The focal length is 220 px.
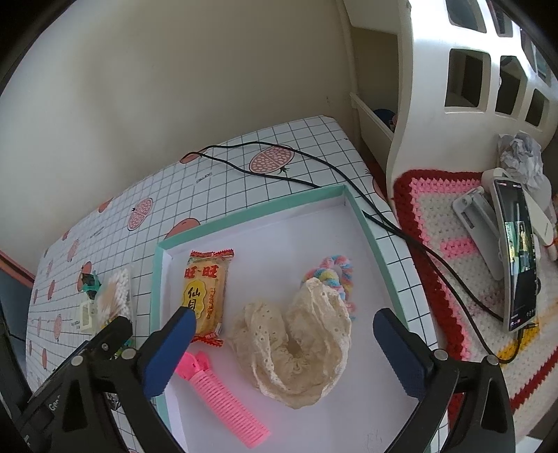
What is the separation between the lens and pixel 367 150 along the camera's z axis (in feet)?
1.296

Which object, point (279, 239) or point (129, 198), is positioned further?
point (129, 198)

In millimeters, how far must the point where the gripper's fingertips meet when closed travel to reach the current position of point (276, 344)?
35

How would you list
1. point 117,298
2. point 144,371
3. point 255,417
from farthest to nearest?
point 117,298 > point 255,417 > point 144,371

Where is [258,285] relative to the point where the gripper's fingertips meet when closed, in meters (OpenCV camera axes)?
(-0.022, 0.000, 0.062)

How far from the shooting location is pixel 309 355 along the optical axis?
13.1 centimetres

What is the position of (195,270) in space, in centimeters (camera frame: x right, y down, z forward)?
(-8.3, 2.4, 19.4)

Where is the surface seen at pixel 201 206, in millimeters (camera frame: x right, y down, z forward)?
(-107, -51, 268)

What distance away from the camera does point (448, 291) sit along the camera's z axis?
0.526 ft

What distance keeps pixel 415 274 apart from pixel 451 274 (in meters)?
0.046

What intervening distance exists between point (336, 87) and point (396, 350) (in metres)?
0.401

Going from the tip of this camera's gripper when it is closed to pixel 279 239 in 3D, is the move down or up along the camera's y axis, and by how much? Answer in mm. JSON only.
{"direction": "up", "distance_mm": 42}

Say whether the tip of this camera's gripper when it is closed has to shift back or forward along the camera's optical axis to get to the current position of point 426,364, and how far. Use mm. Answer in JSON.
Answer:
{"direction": "back", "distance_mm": 75}

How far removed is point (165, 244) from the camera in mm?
223

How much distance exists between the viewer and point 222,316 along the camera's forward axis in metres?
0.184

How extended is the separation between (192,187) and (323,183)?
194 mm

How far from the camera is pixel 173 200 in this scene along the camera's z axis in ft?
0.973

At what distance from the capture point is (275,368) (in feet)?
0.436

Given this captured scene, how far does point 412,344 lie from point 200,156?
0.389 m

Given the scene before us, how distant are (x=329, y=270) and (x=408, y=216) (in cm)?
11.8

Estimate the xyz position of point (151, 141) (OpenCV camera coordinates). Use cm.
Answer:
(-27.4, -21.5, 35.3)

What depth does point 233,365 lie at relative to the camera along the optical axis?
0.522ft

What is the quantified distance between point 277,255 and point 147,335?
174 mm

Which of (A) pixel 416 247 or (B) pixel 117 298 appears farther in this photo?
(B) pixel 117 298

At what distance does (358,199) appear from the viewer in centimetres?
21.9

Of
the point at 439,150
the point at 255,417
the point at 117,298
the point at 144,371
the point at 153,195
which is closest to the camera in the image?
the point at 144,371

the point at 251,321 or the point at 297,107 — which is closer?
the point at 251,321
